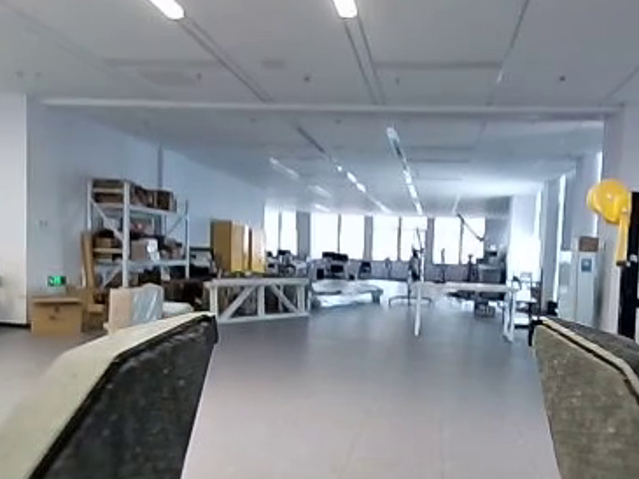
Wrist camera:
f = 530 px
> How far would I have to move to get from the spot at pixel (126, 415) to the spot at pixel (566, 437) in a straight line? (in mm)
64 millimetres
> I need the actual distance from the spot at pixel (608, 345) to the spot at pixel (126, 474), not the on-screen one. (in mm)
67 millimetres
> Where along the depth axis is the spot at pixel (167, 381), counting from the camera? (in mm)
79 millimetres
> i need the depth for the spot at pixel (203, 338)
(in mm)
95 millimetres
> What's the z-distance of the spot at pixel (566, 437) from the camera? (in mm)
77 millimetres
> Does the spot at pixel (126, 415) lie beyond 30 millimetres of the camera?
yes
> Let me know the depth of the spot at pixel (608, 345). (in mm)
69 millimetres
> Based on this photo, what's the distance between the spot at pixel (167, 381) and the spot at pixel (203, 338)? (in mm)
16 millimetres
